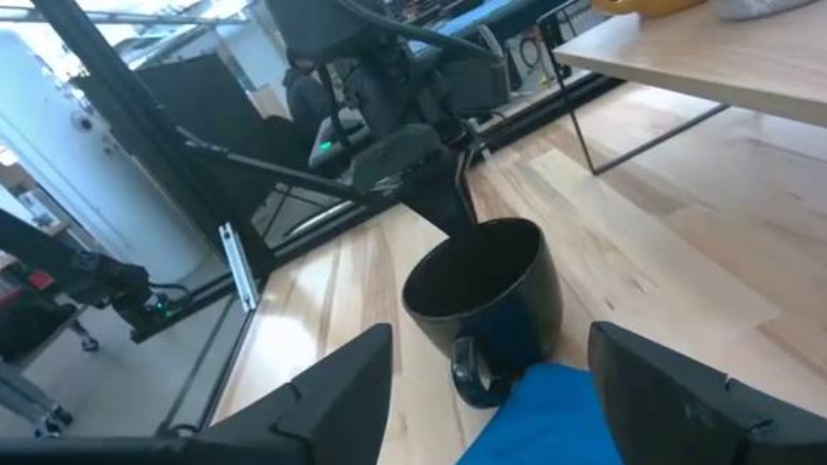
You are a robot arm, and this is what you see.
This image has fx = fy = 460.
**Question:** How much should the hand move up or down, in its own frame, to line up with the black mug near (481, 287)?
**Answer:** down: 10.3 centimeters

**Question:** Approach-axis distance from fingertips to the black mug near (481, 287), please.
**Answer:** 25.7 centimeters

